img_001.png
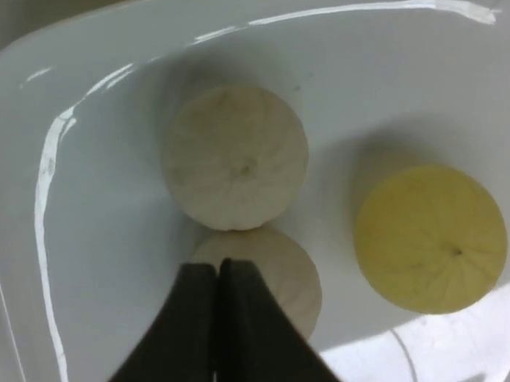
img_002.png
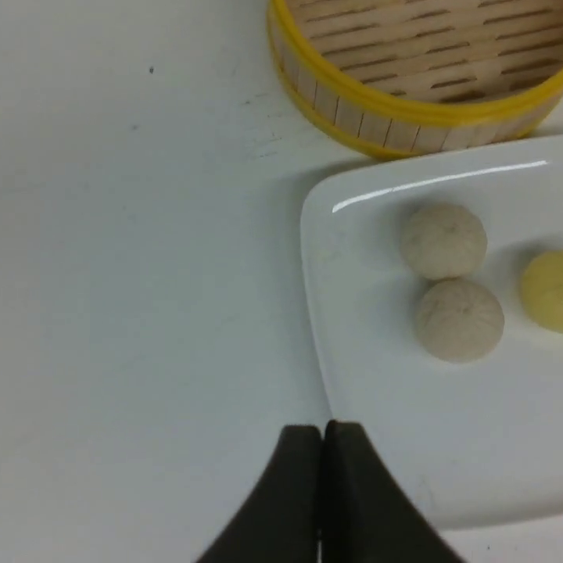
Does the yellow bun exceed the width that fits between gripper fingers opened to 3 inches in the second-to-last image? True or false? False
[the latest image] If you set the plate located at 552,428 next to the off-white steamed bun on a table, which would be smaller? off-white steamed bun
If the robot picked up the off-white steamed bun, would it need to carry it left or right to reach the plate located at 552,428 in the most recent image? right
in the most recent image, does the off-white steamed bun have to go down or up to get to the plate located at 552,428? down
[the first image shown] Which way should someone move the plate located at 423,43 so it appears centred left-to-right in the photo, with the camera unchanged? left
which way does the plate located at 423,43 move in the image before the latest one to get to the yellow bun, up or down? down
